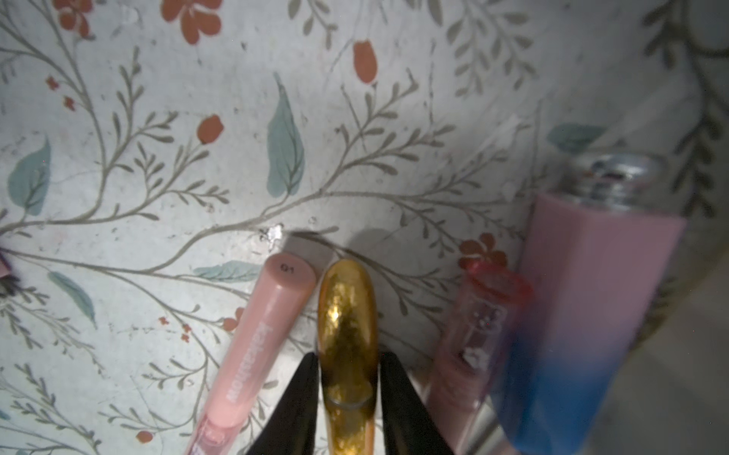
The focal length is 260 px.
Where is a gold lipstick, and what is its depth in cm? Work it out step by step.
Location: (347, 308)
Opposite edges: (319, 358), (378, 356)
Apparent span = √((378 - 319)² + (358 - 356)²) = 59 px
Real span ≈ 1.9 cm
Distance = focal length × real span / apparent span = 260 × 1.9 / 59 = 8.4 cm
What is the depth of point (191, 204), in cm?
8.6
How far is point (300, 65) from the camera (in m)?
0.07
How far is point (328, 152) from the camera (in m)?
0.08
